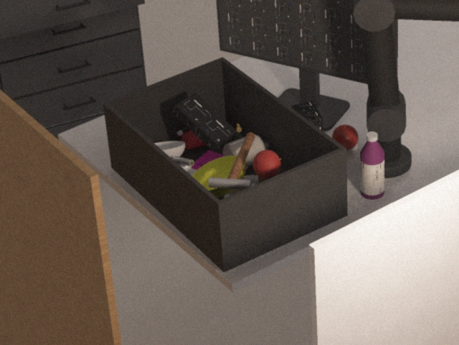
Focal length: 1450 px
How far does the camera sit from the monitor @ [300, 44]?
4.25 m

Does the bottle @ [372, 168] lie beyond 9 m of the camera? Yes or no?
no

The hammer @ [236, 169] is how far from the camera?
3.87 m

what is distance of the spot at pixel [256, 136] to the camera
4.12 m

Quick one: the spot at pixel [176, 67] or the spot at pixel [407, 11], which is farther out from the camera?
the spot at pixel [176, 67]

Which is nearer in depth, the spot at pixel [368, 294] or the spot at pixel [218, 152]?
the spot at pixel [368, 294]

